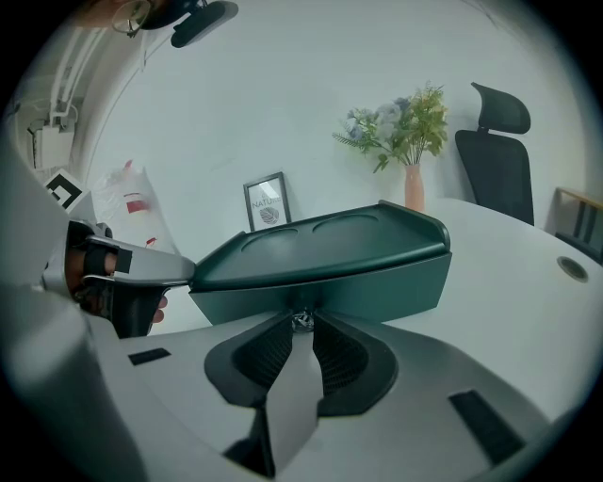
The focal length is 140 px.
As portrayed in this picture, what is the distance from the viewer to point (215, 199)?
1.668 ft

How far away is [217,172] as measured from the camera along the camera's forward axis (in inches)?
18.43

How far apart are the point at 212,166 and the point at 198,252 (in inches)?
16.81

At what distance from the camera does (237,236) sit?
8.46 inches

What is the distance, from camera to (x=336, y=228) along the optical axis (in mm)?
161

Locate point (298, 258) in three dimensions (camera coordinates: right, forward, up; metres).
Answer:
(-0.004, 0.129, -0.016)

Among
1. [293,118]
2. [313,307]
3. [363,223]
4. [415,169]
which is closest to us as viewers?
[313,307]

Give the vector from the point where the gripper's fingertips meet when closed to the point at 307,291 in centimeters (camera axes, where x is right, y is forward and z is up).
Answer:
(1.1, 0.6, 1.2)

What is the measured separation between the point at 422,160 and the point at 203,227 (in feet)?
2.957

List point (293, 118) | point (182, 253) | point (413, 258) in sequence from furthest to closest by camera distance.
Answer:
point (182, 253)
point (293, 118)
point (413, 258)

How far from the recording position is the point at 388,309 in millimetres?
112

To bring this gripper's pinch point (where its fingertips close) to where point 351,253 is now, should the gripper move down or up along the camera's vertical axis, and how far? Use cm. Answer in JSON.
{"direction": "up", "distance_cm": 4.2}

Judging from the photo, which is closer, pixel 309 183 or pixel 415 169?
pixel 415 169

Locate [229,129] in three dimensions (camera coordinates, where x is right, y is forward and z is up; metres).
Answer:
(-0.262, 0.402, 0.401)

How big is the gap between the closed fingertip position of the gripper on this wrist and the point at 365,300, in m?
0.061

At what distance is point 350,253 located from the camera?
0.118 m

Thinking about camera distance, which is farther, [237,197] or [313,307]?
[237,197]

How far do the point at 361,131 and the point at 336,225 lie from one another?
0.271 metres

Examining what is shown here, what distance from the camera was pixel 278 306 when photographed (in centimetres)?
11.8

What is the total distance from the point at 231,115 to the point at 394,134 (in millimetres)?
524

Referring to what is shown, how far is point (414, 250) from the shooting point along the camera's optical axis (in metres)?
0.086

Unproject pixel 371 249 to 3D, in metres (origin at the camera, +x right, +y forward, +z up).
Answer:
(0.060, 0.115, -0.007)

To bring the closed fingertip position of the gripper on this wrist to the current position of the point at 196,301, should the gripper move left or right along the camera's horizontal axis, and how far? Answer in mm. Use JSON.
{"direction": "left", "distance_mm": 112}

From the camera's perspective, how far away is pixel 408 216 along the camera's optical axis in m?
0.131

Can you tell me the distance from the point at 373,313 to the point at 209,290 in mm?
161

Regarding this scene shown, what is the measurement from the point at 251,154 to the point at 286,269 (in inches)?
18.84

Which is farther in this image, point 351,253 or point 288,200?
point 288,200
